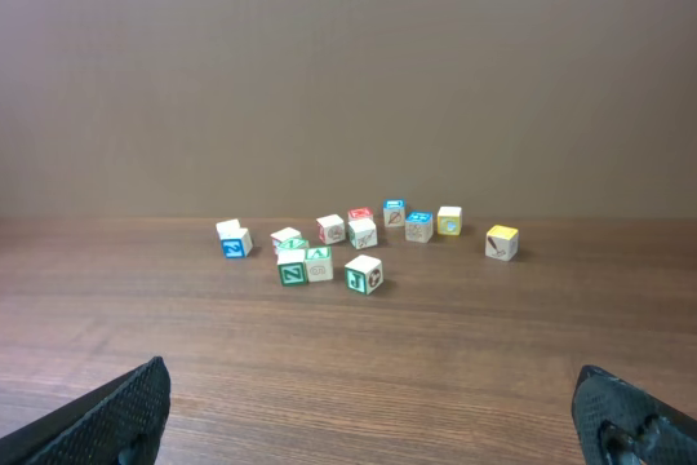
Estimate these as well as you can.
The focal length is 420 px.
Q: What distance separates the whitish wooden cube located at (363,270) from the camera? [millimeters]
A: 456mm
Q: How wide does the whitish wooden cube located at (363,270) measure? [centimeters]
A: 4.2cm
